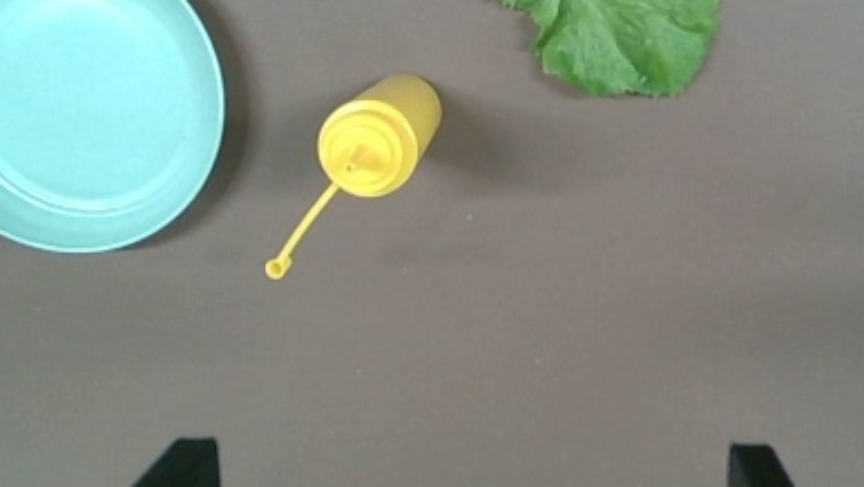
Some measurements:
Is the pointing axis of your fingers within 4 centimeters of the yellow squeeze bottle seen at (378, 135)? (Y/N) N.
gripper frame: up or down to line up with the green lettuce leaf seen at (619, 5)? Shift up.
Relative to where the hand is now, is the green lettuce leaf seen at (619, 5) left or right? Right, that's it.
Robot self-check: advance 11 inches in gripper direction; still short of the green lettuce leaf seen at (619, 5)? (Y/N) Y.
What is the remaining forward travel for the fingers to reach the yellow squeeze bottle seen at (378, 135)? Estimated 243 millimeters.
